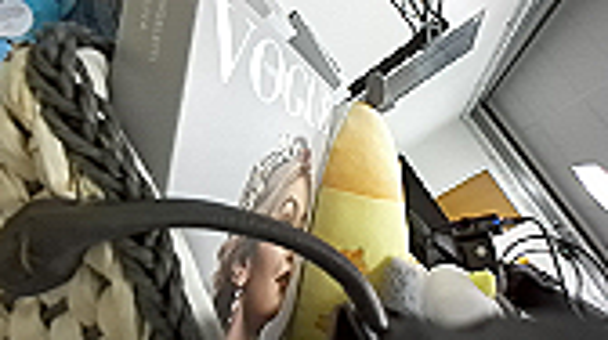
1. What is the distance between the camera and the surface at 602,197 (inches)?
About 104.1 inches
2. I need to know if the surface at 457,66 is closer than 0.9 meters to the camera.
No
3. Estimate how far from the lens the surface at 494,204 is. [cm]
About 336.6 centimeters
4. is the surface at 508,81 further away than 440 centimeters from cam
No
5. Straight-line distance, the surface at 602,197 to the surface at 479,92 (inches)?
About 51.8 inches
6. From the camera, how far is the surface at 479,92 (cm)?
About 271.2 centimeters
